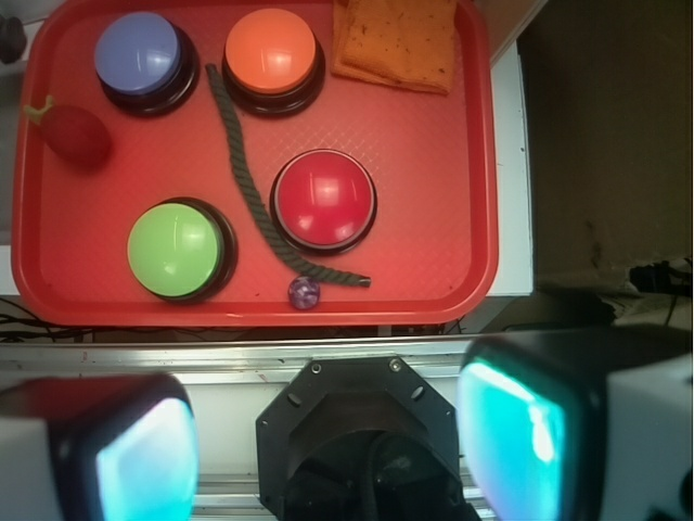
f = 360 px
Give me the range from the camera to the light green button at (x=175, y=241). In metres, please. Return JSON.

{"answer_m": 0.263}

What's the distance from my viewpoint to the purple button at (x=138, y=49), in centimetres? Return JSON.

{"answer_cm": 26.6}

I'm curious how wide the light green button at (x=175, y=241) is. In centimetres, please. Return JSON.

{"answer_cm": 6.9}

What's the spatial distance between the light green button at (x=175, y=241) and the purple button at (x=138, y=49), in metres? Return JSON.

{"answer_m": 0.156}

